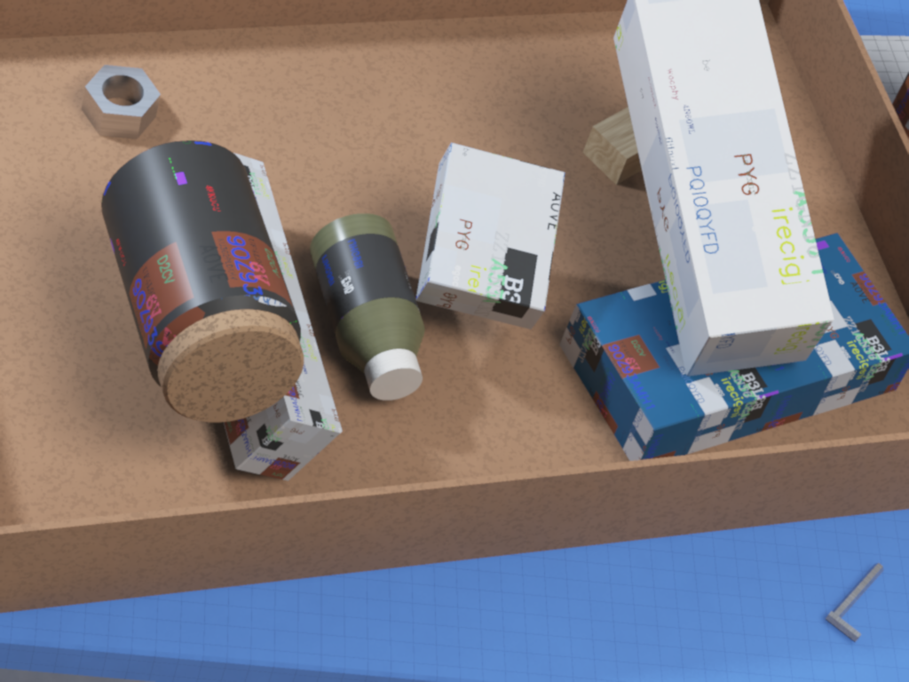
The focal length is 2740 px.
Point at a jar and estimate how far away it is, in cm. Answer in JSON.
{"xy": [202, 281], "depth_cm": 140.3}
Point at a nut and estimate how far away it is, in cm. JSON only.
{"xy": [123, 88], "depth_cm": 163.0}
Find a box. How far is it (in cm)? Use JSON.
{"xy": [722, 183], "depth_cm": 152.1}
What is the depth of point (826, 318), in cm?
150.0
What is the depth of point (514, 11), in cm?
175.1
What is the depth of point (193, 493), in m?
1.475
